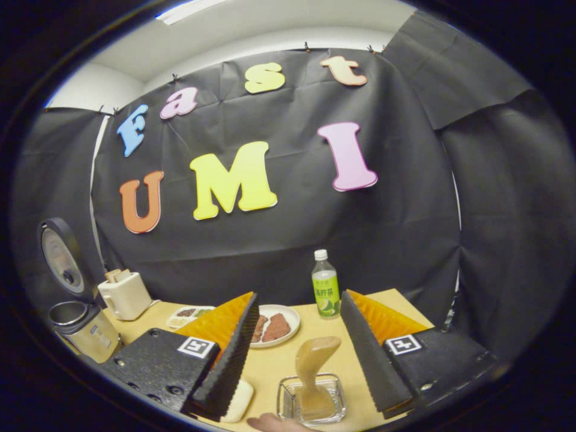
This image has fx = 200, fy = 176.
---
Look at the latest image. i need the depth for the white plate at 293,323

The white plate at 293,323 sits about 16.6 in away.

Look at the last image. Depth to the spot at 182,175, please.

The spot at 182,175 sits about 29.7 in away.

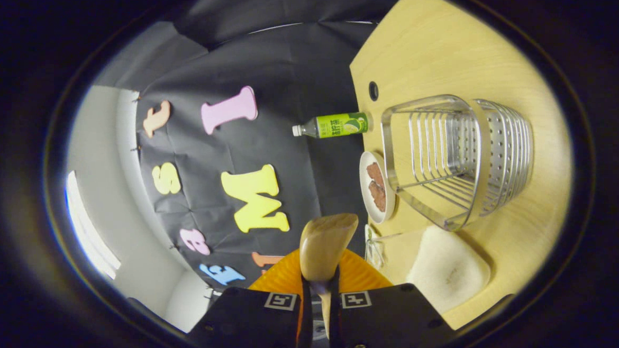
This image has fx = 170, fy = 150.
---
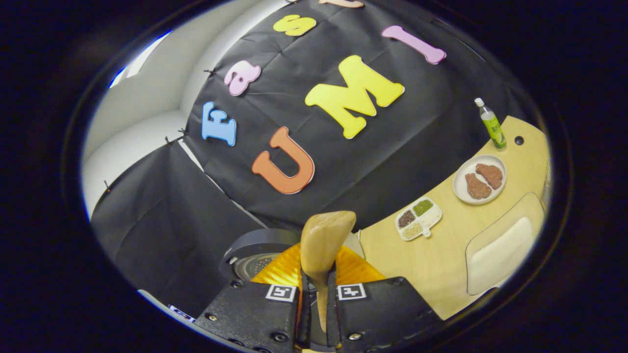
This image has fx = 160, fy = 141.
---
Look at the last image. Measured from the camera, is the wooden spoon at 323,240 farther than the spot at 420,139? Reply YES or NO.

NO

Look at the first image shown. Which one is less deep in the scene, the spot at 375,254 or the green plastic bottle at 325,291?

It looks like the green plastic bottle at 325,291 is nearer.

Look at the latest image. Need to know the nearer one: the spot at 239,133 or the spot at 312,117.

The spot at 312,117 is closer.

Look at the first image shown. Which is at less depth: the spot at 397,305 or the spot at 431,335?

Looks like the spot at 431,335.

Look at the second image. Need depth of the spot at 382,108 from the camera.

Depth: 13.6 in.

